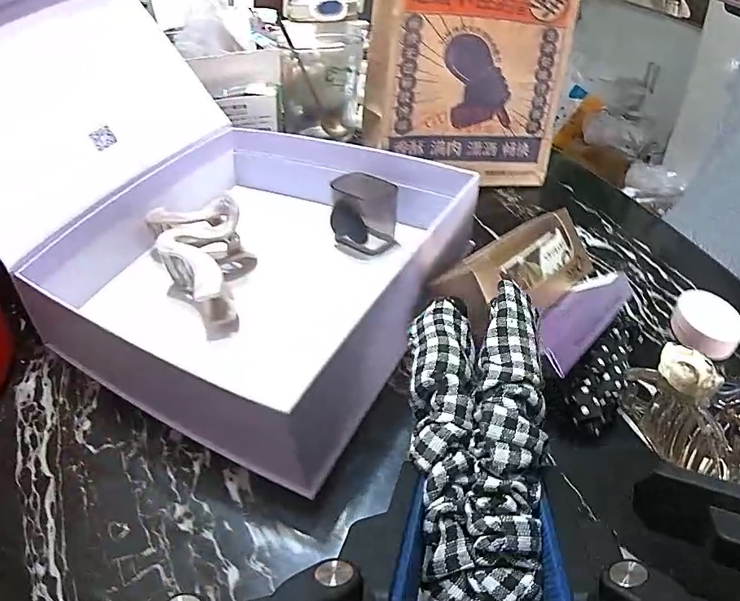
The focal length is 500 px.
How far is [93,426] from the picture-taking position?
241 millimetres

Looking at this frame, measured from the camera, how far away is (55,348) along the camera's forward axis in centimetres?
28.0

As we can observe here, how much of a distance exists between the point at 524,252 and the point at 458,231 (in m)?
0.05

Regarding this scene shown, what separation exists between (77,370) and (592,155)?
195.5cm

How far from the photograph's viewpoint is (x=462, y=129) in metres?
0.39

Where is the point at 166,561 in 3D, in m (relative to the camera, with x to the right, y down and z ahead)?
(-0.095, 0.109, 0.185)

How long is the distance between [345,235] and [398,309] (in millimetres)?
108

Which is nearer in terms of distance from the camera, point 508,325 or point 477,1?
point 508,325

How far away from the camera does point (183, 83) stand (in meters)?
0.38

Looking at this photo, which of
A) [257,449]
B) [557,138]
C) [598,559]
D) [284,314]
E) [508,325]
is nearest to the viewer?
[598,559]

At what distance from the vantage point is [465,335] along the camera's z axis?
0.449 feet

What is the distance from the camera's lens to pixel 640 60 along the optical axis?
188.7 cm

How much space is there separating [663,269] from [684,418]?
0.28m

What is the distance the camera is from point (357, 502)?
0.21 metres

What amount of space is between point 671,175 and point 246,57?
1535 millimetres

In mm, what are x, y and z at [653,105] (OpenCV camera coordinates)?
(1233, -935, 1897)

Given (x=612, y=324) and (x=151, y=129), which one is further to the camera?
(x=151, y=129)

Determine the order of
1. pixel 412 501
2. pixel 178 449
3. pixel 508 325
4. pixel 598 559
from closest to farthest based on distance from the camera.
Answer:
pixel 598 559, pixel 412 501, pixel 508 325, pixel 178 449

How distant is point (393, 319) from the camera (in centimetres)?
25.0

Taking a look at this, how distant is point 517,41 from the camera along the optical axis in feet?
1.15

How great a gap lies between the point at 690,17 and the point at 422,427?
281.4 centimetres

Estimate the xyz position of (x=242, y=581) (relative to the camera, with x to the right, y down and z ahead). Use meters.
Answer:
(-0.058, 0.112, 0.180)
